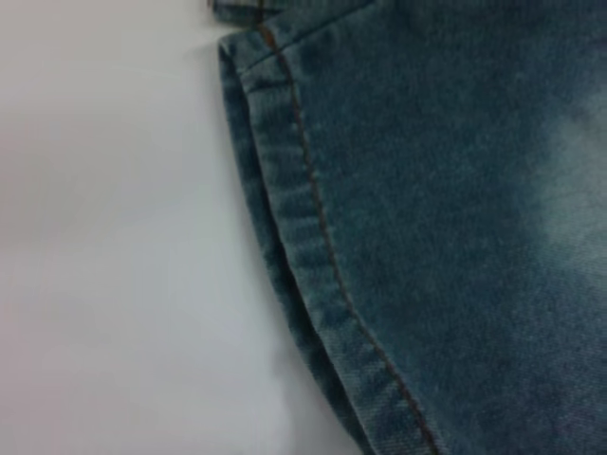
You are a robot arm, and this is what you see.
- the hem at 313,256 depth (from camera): 20 cm.
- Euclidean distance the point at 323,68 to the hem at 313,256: 6 cm.
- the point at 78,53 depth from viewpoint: 21 cm.
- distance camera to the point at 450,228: 20 cm.
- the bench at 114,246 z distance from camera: 21 cm.
